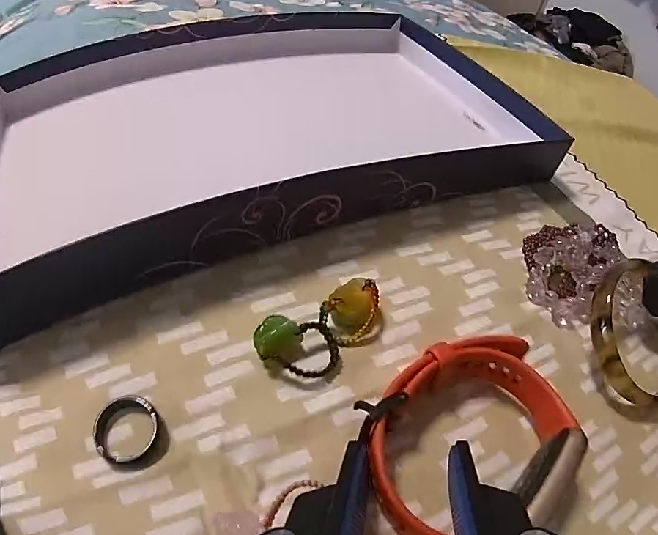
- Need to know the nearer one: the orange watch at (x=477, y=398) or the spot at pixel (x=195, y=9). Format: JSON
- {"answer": "orange watch at (x=477, y=398)"}
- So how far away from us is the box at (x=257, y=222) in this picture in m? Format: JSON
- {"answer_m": 0.16}
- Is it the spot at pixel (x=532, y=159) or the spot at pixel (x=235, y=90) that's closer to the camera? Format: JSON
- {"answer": "spot at pixel (x=532, y=159)"}
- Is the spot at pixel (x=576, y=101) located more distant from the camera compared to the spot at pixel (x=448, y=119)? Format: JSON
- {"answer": true}
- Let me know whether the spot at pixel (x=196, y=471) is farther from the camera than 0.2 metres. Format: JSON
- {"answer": false}
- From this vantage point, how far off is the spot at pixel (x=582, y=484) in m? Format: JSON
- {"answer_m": 0.12}
